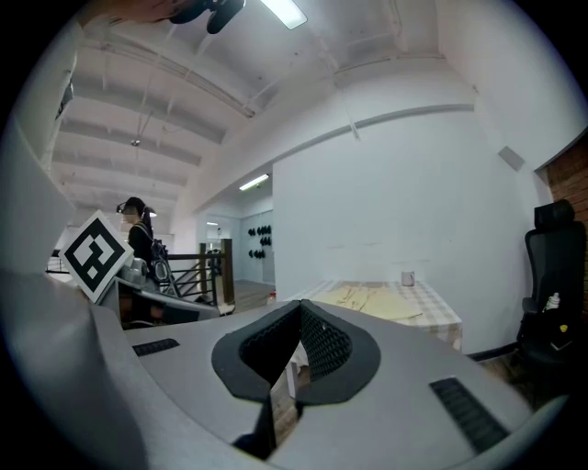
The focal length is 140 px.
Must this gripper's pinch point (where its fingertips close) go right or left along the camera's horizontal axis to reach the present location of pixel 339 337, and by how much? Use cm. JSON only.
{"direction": "right", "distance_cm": 3.0}

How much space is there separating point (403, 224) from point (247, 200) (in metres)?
4.409

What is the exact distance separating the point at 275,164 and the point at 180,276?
2930 mm

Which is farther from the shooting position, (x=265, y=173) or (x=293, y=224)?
(x=265, y=173)

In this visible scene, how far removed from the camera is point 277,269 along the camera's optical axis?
1430 millimetres

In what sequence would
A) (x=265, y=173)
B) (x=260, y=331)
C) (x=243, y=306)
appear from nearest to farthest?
(x=260, y=331) → (x=265, y=173) → (x=243, y=306)

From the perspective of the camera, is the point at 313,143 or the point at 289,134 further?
the point at 289,134

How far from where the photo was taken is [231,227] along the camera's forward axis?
4.515 meters

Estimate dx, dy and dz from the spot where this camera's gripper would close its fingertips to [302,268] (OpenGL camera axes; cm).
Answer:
(4.1, -28.3, -114.8)

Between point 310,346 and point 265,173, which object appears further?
point 265,173

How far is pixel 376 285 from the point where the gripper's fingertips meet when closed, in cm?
94.6

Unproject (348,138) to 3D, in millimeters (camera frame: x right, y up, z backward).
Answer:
(456, 865, -1098)

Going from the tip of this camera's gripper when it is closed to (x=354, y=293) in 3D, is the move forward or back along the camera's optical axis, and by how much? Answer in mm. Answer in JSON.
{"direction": "forward", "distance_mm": 637}

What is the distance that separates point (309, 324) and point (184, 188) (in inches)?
237.55

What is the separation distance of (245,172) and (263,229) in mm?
2527

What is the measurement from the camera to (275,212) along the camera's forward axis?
1.513 metres

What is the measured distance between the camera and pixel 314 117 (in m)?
1.279

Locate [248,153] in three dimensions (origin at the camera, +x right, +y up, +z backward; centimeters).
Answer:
(-77.4, 120.2, -189.9)

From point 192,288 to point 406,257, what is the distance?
138.38 inches

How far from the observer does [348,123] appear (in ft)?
3.445

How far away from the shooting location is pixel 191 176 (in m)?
3.821

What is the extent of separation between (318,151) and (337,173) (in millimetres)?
344

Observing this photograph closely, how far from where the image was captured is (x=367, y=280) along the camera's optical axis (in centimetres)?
93.1

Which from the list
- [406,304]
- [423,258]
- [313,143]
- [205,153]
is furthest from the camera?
[205,153]

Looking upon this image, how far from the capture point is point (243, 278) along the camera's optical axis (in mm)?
4606

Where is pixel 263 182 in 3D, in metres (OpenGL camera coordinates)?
(-1.012, 1.412, -3.739)

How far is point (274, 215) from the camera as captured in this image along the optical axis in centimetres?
152.0
